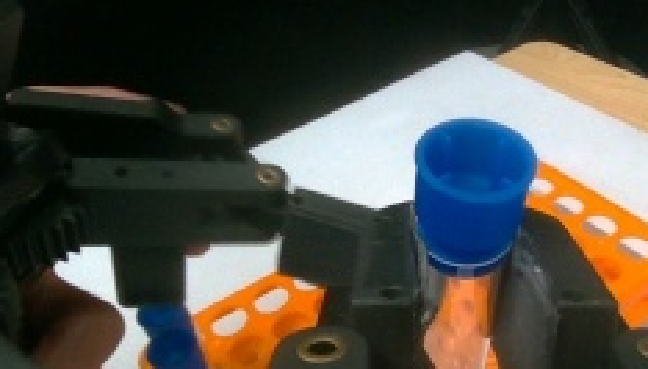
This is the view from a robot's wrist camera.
- measured depth of the capped test tube at (455, 309) (cm): 8.2
- the surface at (383, 98) vs the surface at (186, 181) nearer camera: surface at (186, 181)
- larger camera distance the surface at (560, 198) or the surface at (397, 276): surface at (560, 198)
- the surface at (123, 206) depth from viewpoint (cm): 14.5
- straight-line distance the capped test tube at (455, 309) to the surface at (186, 181) (cm): 8.3
- depth of the surface at (477, 137) (cm): 7.2
